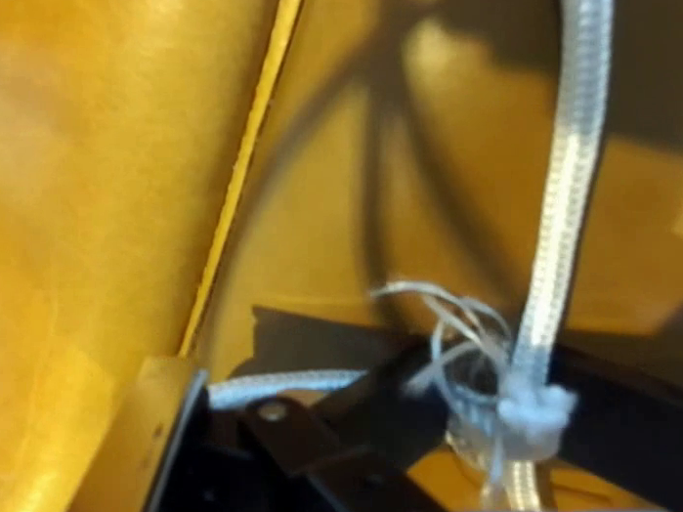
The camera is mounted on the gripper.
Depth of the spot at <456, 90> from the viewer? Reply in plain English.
Close to 14.6 centimeters.
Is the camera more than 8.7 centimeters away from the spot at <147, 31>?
Yes.
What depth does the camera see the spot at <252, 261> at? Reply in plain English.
About 17.3 centimeters.
